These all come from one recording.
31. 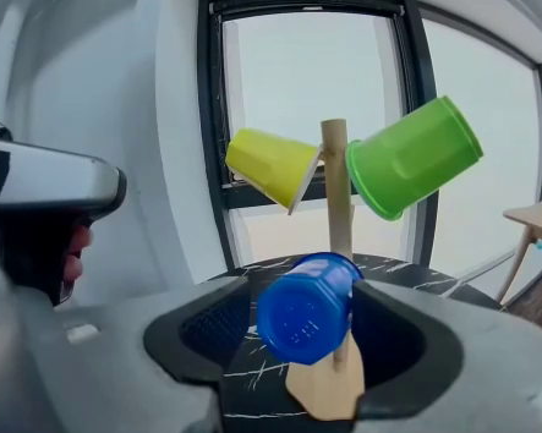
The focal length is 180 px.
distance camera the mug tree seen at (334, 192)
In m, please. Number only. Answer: 0.141
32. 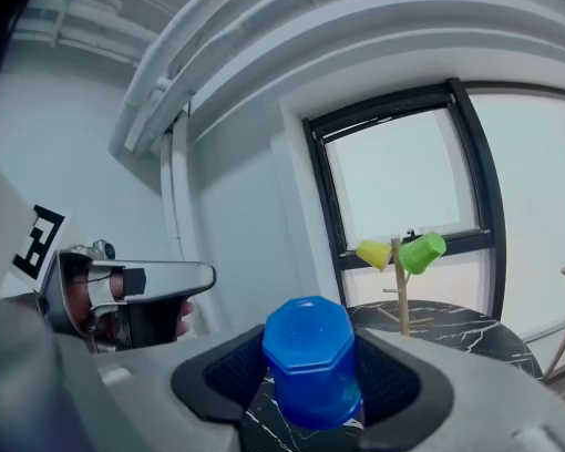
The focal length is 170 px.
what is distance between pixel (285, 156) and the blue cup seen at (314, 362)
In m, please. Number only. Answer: 0.783
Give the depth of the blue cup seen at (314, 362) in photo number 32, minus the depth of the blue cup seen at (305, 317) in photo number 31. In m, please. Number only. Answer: -0.033
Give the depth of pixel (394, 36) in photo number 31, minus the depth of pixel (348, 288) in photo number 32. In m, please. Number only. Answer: -0.448
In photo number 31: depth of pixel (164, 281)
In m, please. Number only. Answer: 0.520
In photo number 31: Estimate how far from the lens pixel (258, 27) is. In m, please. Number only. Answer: 0.541
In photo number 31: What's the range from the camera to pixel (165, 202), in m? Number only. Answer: 0.433
